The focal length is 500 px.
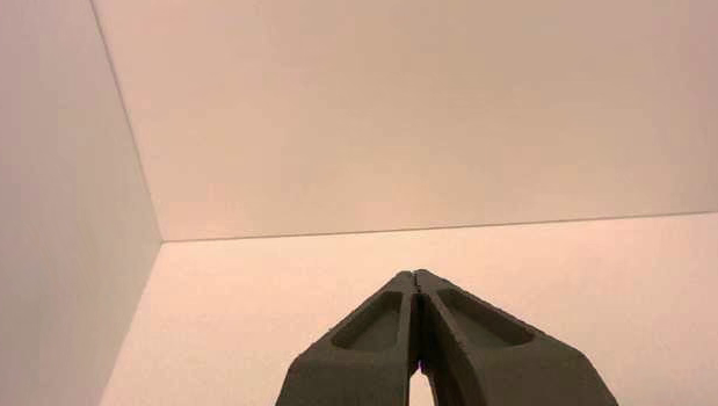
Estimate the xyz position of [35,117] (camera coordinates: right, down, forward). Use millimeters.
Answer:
(-284, -75, 453)

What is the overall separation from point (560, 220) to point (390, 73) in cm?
36.1

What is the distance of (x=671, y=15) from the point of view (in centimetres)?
58.6

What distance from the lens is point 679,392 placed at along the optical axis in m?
0.526

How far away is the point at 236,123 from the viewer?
0.639 meters

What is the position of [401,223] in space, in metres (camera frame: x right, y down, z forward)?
(0.064, 0.030, 0.745)

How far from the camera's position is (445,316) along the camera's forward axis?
102 millimetres

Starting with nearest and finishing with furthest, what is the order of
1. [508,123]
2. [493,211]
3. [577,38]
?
[577,38], [508,123], [493,211]

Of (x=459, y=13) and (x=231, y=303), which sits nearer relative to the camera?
(x=459, y=13)

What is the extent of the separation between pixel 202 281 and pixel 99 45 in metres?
0.312

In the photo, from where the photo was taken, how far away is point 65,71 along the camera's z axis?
500 mm

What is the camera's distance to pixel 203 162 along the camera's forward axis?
669 millimetres

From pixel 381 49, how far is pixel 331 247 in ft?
0.944

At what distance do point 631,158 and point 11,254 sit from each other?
0.737m

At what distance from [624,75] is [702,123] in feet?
0.507

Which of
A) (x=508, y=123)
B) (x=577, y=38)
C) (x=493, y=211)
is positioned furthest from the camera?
(x=493, y=211)

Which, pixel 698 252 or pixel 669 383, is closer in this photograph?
pixel 669 383

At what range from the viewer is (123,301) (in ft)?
2.011

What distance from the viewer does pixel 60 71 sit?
49.1 cm

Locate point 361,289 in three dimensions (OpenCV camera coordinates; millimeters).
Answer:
(4, 114, 663)

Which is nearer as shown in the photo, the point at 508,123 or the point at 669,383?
the point at 669,383

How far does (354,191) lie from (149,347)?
1.061 ft

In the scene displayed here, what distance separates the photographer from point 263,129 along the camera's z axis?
64.5cm
